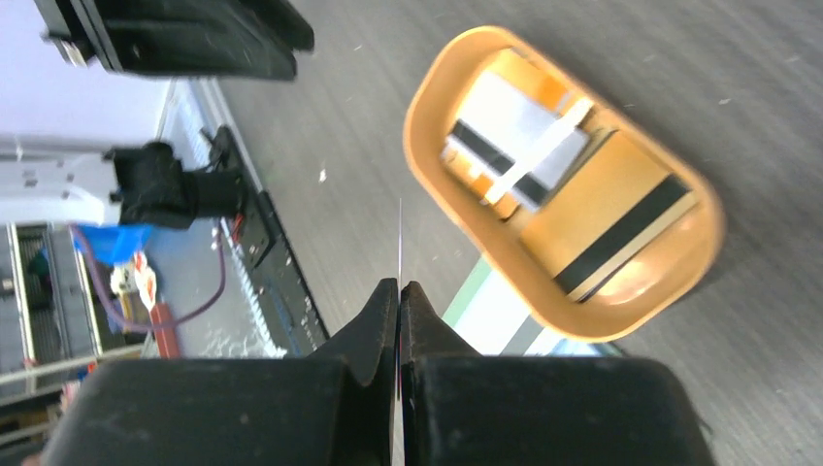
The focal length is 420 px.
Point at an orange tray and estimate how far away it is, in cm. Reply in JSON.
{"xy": [673, 261], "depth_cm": 21.1}
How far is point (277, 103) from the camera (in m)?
0.48
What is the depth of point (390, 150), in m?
0.36
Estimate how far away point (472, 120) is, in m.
0.28
